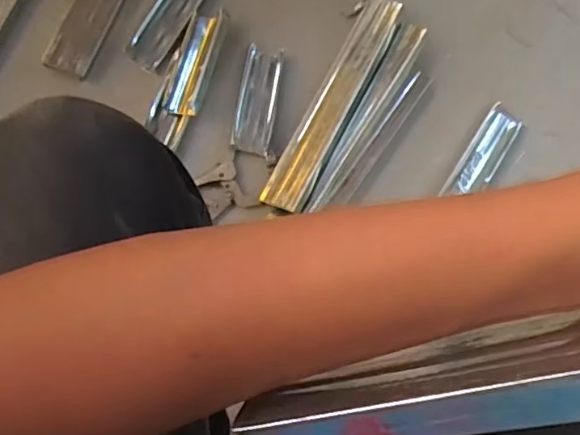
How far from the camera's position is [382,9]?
69.7 centimetres

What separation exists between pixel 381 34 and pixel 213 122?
24.3 cm

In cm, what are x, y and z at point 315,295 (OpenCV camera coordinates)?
(0.7, 2.2, 15.7)

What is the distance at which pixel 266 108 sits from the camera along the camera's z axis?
0.68m

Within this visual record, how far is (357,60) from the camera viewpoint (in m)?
0.69

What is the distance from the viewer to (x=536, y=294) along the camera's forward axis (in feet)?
0.49

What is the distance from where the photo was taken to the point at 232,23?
0.69 m

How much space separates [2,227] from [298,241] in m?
0.15

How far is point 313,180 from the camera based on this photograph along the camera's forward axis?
2.155ft

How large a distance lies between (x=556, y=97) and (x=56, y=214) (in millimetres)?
680

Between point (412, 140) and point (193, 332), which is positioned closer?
point (193, 332)

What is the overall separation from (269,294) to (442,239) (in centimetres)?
5.2

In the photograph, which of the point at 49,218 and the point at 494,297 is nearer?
the point at 494,297

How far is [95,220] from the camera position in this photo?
25.0 centimetres

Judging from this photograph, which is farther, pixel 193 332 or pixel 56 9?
pixel 56 9

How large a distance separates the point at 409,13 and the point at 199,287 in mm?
637

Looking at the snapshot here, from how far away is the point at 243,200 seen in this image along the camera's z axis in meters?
0.66

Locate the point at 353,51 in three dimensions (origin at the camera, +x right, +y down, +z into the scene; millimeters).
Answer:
(81, -213, 692)

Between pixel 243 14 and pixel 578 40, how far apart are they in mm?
462

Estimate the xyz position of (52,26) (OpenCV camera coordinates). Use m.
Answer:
(-0.280, -0.227, 0.661)

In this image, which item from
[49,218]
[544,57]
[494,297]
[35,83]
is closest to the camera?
[494,297]

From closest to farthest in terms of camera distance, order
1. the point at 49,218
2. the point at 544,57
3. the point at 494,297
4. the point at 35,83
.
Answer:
the point at 494,297
the point at 49,218
the point at 35,83
the point at 544,57

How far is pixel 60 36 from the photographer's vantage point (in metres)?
0.66
